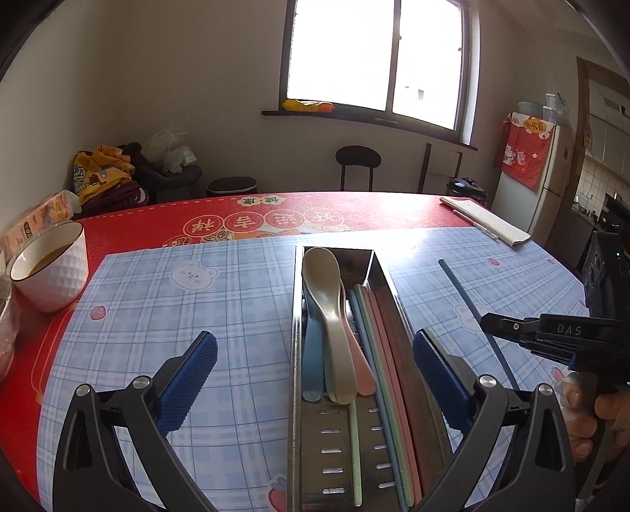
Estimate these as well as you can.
Question: How far does the camera sit from the steel utensil tray at (x=335, y=441) (centimeters)? Answer in a sentence.
Answer: The steel utensil tray at (x=335, y=441) lies at roughly 13.5 centimeters from the camera.

Question: From this vantage point, how far off is point (x=449, y=177) (centimeters)? Answer in a sentence.
Answer: The camera depth at point (x=449, y=177) is 149.0 centimeters.

Question: How far is the steel utensil tray at (x=335, y=441) located from the blue plaid mat at (x=158, y=315) (centimeters)? Answer in a sentence.
Answer: The steel utensil tray at (x=335, y=441) and the blue plaid mat at (x=158, y=315) sit about 20.8 centimeters from each other.

Question: Is the worktop at (x=354, y=209) farther from the camera than the blue plaid mat at (x=158, y=315), or is it the other way around? Answer in a sentence.
Answer: In terms of distance to the camera, between the worktop at (x=354, y=209) and the blue plaid mat at (x=158, y=315) the larger belongs to the worktop.

Question: What's the z-distance of point (x=232, y=281) from the camera (centimeters)? Answer in a sentence.
Answer: By my estimate, point (x=232, y=281) is 27.4 centimeters from the camera.

Question: Say the depth of point (x=481, y=199). Measure in centimeters. Answer in a sentence.
Answer: Looking through the camera, point (x=481, y=199) is about 114.8 centimeters away.

Question: Of point (x=349, y=351) and point (x=290, y=307), which sits deeper in the scene? Answer in a sentence.
Answer: Ranking point (x=349, y=351) and point (x=290, y=307) by depth, the farther comes out as point (x=290, y=307).

